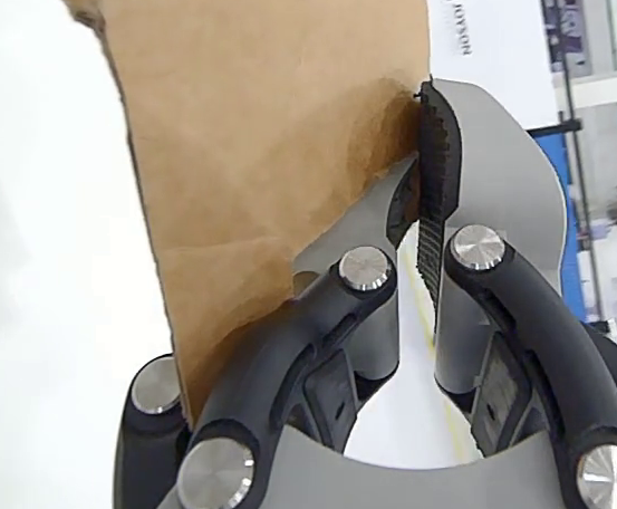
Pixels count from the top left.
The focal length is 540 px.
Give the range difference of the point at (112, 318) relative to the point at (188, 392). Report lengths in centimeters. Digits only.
30
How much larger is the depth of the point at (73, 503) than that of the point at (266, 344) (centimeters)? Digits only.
27
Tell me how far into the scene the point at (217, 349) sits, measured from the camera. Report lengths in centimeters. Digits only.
9
